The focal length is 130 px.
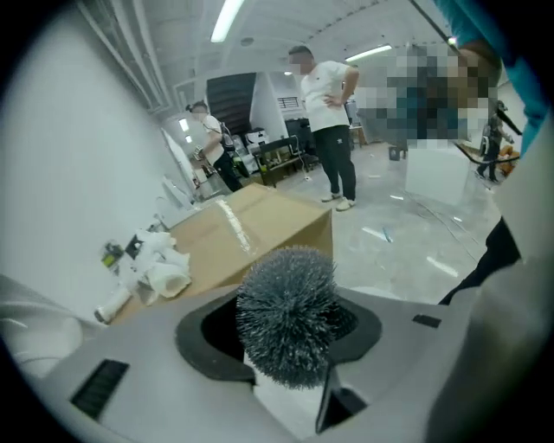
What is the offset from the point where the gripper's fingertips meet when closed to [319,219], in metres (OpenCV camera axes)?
(0.096, -0.057, 0.198)

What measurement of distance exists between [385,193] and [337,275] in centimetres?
133.3

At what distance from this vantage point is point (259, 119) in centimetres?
344.3

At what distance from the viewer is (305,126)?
117.61 inches

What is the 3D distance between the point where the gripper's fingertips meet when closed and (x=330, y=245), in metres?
0.302

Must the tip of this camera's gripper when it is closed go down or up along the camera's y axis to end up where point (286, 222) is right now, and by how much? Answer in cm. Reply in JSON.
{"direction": "up", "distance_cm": 4.8}

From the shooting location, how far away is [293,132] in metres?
3.116

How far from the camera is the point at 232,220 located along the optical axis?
45.7 centimetres

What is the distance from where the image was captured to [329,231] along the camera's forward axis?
34.3cm

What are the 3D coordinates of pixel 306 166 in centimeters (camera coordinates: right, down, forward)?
(73.6, -133.8, 302.9)

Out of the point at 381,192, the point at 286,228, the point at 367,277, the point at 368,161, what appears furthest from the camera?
the point at 368,161

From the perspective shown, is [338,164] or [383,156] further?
[383,156]

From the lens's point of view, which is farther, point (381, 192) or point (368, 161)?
point (368, 161)

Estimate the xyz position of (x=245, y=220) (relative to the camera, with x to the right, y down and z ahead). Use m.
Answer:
(-0.104, -0.002, 0.425)

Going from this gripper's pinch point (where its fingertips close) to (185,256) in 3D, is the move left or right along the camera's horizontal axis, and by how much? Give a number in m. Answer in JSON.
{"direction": "left", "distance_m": 0.290}

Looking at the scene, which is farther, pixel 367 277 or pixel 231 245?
pixel 367 277

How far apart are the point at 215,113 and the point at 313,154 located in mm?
2968

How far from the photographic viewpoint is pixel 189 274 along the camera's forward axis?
273 mm

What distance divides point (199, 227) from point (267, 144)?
231.6cm

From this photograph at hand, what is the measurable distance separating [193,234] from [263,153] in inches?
89.46

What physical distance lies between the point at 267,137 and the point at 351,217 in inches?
142.34

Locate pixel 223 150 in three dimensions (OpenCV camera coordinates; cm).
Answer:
(-66.8, -88.2, 146.4)

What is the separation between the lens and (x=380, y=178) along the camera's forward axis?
5.607 feet

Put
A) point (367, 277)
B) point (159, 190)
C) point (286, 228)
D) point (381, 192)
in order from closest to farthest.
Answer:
1. point (286, 228)
2. point (367, 277)
3. point (159, 190)
4. point (381, 192)

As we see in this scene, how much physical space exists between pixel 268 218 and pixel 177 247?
0.374 m

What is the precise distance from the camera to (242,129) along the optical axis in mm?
4009

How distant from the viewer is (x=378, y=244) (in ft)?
2.902
